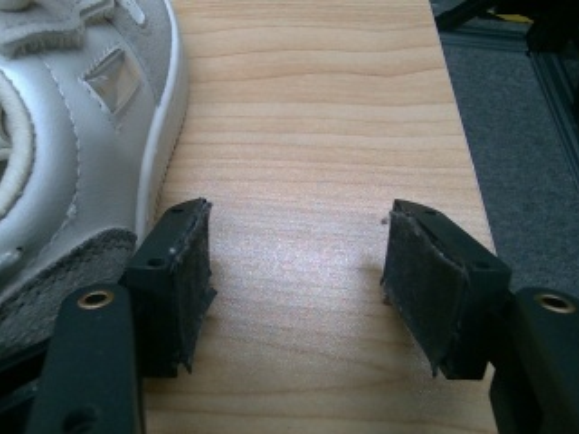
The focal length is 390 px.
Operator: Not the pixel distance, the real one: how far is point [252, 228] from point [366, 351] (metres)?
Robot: Approximately 0.046 metres.
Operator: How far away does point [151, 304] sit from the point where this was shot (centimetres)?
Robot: Approximately 6.5 centimetres.
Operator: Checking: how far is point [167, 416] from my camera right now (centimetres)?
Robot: Approximately 9.0 centimetres.
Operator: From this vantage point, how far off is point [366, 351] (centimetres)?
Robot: Approximately 10.0 centimetres.
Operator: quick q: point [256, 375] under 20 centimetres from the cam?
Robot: Yes.
